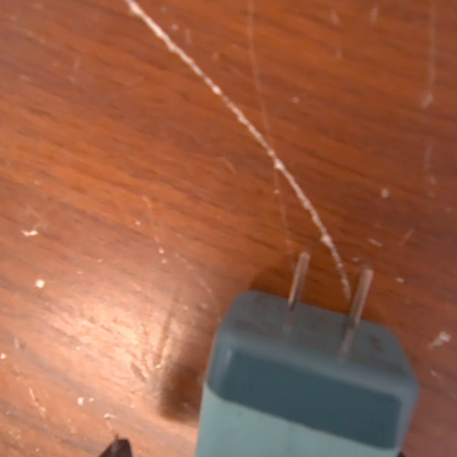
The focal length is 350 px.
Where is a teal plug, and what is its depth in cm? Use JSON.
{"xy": [311, 384], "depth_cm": 7.0}
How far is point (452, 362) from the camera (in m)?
0.088
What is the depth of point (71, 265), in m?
0.102
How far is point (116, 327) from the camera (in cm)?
10.4
